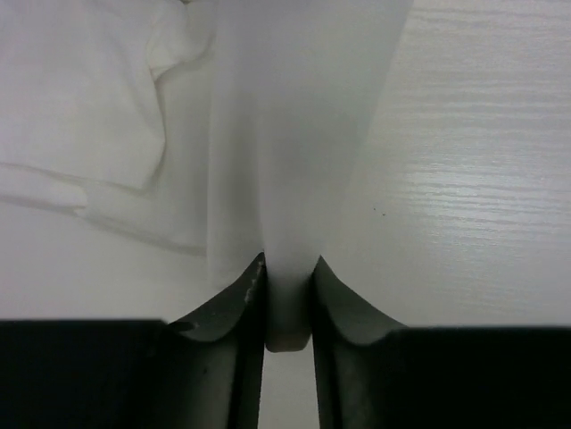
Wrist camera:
> Could you work out the distance between the surface at (412, 78) and the surface at (273, 332)? Reply in plain English.
Just about 5 inches.
> Give me the range from the camera to the surface at (295, 211). Reply in plain English.
The camera is 7 inches from the surface at (295, 211).
> From this vantage point, how far off is the surface at (273, 332)? Reply in plain English.
Around 5 inches.
> What's the depth to the surface at (393, 107)? Reply in plain English.
6 inches or so.
> What's the range from the camera to the surface at (412, 78)? Reply in plain English.
It's roughly 6 inches from the lens.
> How far apart, point to point, are the surface at (359, 373) and the surface at (393, 107)? Reply in plain English.
Somewhere around 5 inches.
> camera to the surface at (452, 231) distance pls
Reply in plain English.
Its depth is about 6 inches.
